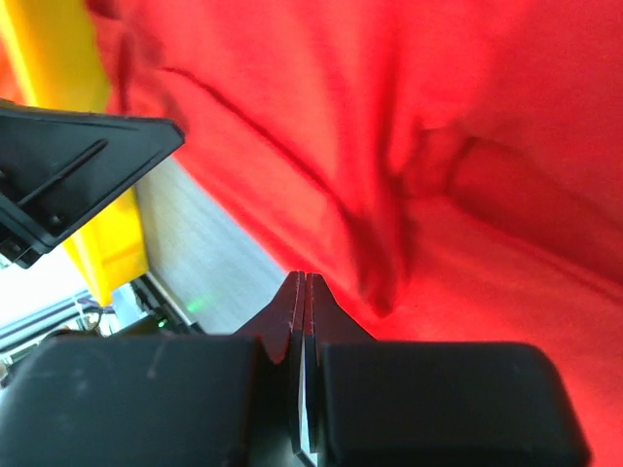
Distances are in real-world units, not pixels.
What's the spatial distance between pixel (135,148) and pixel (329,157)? approx. 10.4 cm
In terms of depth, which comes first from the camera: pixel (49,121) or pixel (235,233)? pixel (49,121)
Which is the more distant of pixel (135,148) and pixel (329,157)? pixel (135,148)
